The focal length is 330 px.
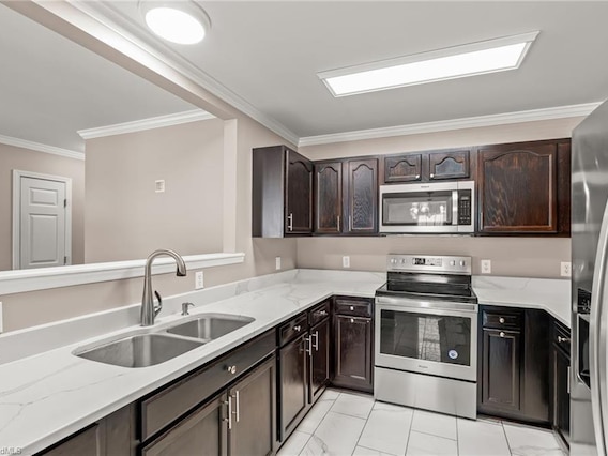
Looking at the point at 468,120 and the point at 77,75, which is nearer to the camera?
the point at 77,75

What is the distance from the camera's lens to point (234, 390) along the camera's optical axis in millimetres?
1571

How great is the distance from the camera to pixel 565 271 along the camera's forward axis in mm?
2724

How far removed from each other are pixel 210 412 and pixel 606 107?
1.82 meters

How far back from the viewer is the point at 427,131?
3.19 m

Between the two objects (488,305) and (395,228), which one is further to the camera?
(395,228)

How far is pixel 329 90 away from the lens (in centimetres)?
244

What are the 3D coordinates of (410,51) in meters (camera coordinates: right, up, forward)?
(0.64, 1.05, 1.92)

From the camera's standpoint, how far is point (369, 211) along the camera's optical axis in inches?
119

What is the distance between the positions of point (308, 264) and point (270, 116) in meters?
1.64

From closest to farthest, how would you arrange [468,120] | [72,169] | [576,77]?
[576,77] → [468,120] → [72,169]

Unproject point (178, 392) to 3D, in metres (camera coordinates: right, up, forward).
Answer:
(-0.47, -0.62, 1.26)

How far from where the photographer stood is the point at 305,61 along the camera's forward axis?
6.74ft

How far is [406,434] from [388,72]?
2491 mm

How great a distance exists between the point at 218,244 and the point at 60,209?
3.05m

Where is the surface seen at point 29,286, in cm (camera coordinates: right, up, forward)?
(-115, -25, 143)

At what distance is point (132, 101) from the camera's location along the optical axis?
284 cm

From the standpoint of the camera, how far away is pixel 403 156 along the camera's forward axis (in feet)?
9.52

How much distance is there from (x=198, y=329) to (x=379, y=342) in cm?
146

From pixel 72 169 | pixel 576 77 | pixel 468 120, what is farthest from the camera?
pixel 72 169

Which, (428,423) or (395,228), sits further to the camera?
(395,228)

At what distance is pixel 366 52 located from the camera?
1945mm

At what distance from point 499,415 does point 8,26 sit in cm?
399
